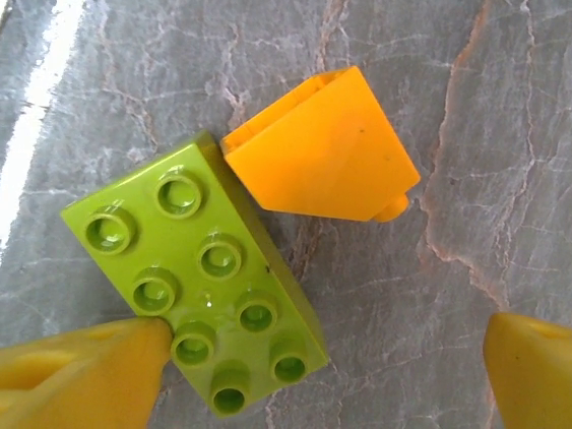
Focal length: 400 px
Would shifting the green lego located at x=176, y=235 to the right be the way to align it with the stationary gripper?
Yep.
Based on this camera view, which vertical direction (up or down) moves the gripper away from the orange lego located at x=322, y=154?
Down.
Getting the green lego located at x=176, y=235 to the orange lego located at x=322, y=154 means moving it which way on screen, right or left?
Right.
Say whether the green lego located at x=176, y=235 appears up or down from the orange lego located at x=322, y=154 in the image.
Down.
